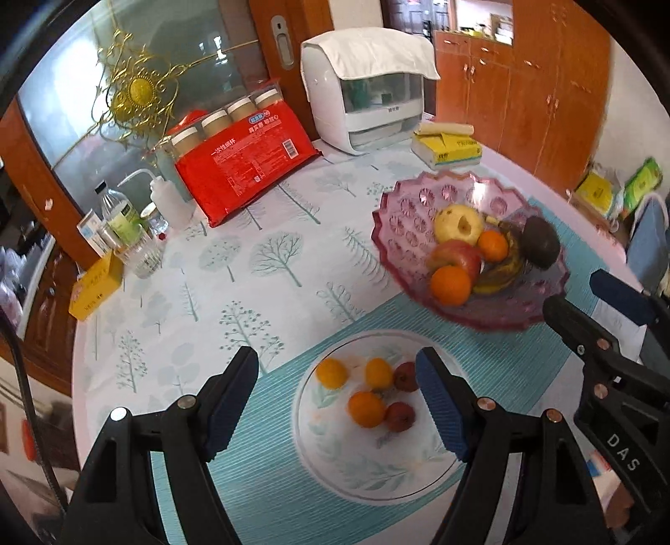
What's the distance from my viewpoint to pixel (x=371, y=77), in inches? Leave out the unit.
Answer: 14.4
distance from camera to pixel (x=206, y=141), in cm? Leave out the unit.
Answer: 37.4
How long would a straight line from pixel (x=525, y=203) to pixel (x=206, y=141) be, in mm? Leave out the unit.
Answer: 549
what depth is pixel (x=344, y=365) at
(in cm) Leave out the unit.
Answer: 28.4
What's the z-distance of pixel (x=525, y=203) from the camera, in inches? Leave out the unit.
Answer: 11.9
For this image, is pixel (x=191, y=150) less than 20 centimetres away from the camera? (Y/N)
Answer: N
